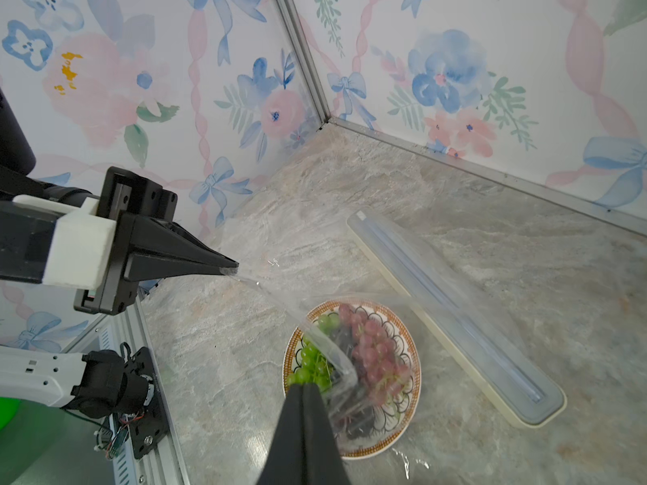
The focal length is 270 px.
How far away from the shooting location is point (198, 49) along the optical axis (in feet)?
1.962

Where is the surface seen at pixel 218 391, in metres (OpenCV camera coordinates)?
(-0.192, 0.252, 0.484)

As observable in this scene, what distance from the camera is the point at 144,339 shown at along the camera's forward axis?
0.615m

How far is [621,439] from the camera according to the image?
0.307 meters

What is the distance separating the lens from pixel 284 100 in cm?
78.0

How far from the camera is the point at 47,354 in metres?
0.395

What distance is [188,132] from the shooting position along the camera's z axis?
25.77 inches

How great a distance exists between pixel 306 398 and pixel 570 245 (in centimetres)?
51.4

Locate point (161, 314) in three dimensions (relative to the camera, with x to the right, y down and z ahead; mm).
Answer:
(-393, 163, 641)

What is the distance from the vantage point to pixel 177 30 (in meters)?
0.560

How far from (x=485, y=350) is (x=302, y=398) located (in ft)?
1.279

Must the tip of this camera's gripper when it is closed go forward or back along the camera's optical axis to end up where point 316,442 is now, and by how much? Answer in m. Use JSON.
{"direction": "back", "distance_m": 0.028}

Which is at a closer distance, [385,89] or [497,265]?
[497,265]

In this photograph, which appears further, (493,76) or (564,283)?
(493,76)

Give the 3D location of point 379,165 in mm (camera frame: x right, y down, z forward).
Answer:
(130, -168, 648)

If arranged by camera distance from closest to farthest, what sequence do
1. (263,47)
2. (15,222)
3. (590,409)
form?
(15,222) < (590,409) < (263,47)

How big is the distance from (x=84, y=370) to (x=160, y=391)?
146 mm

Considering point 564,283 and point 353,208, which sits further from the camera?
point 353,208

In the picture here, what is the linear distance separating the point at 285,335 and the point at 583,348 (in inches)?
16.70

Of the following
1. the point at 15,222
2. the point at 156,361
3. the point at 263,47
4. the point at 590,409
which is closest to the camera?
the point at 15,222

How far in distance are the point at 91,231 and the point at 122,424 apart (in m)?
0.562

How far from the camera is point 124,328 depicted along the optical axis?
657 mm

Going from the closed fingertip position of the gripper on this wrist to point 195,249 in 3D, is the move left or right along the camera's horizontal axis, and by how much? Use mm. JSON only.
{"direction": "left", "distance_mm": 97}

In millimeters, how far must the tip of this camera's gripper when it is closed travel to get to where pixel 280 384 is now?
404

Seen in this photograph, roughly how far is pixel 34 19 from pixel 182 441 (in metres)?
0.713

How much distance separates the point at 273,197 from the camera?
72.1cm

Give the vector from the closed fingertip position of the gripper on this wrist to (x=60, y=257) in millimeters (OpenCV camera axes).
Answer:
(-116, -44, 23)
